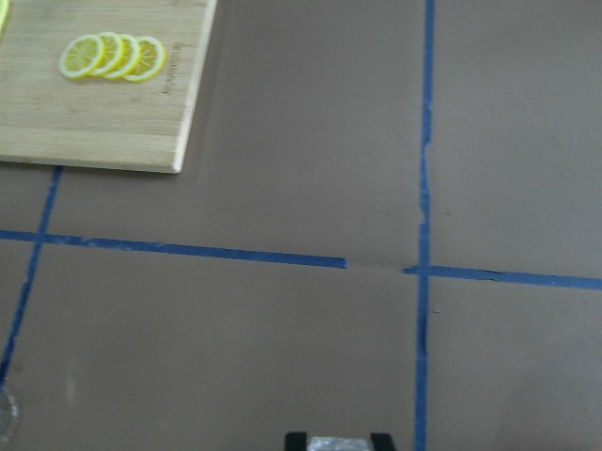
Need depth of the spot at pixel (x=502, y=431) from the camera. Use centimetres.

That's 35.8 cm.

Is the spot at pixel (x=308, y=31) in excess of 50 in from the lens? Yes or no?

no

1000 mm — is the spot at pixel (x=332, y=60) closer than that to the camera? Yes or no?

yes

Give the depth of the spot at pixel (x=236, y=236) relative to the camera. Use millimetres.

436 mm from the camera.

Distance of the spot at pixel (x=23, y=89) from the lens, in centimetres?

It's about 50.1 cm away.

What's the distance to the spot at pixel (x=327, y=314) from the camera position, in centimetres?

Around 40.4 cm.

